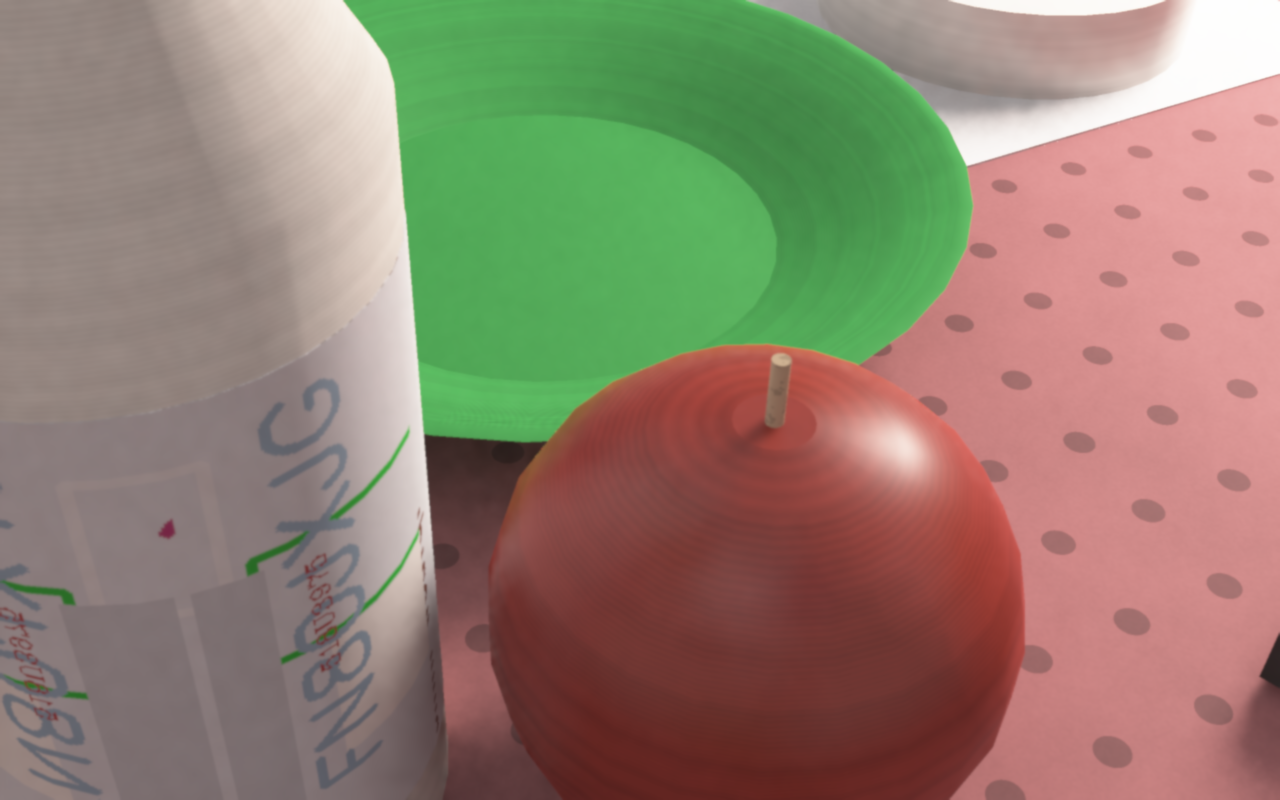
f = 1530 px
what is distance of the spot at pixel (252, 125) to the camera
0.143 meters
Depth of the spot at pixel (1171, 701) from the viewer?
0.252 meters
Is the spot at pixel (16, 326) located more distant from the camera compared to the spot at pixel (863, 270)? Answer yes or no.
no
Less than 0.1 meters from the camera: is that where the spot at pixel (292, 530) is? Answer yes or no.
no
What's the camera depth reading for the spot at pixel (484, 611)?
0.262 meters
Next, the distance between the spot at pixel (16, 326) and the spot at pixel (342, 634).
0.060 meters
